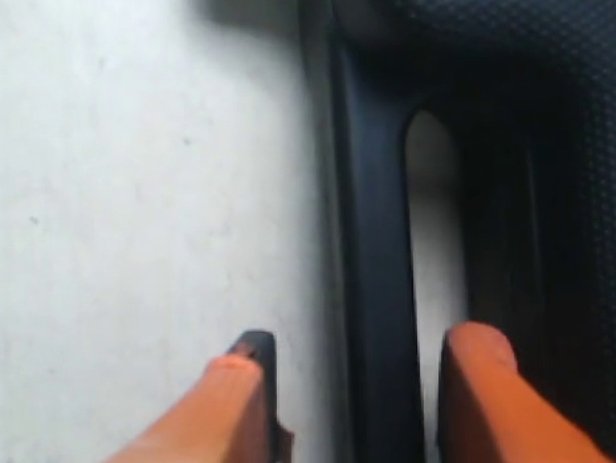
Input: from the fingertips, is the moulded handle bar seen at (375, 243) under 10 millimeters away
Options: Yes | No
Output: No
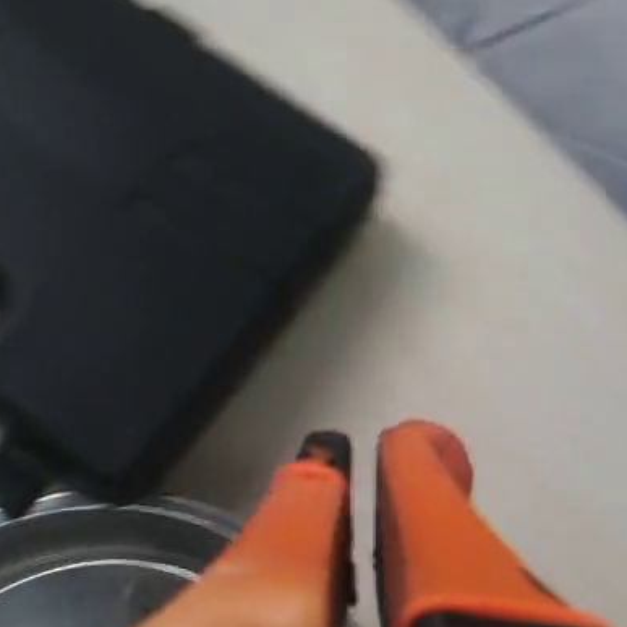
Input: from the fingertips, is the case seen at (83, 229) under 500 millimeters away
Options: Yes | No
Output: Yes
